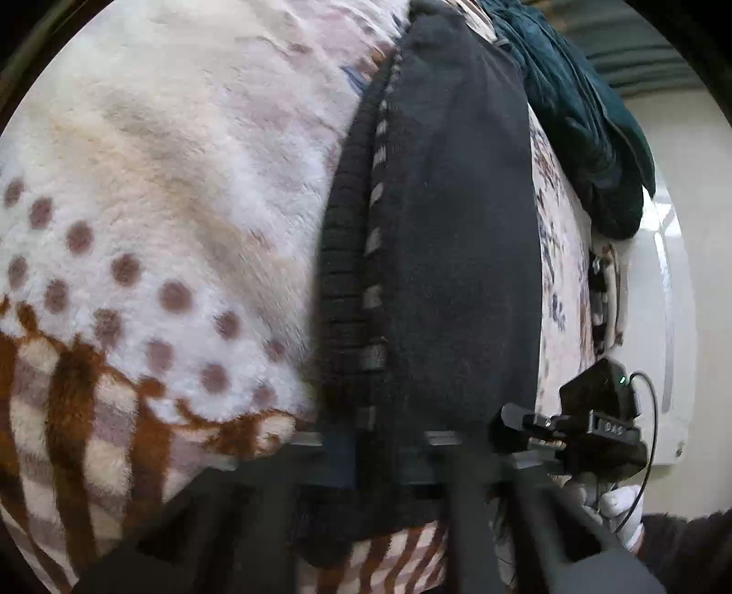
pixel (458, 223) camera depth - 14.8 centimeters.
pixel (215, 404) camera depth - 7.3 centimeters.
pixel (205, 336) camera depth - 7.3 centimeters.
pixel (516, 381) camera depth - 18.0 centimeters.
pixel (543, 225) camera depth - 30.5 centimeters.
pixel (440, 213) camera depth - 13.9 centimeters.
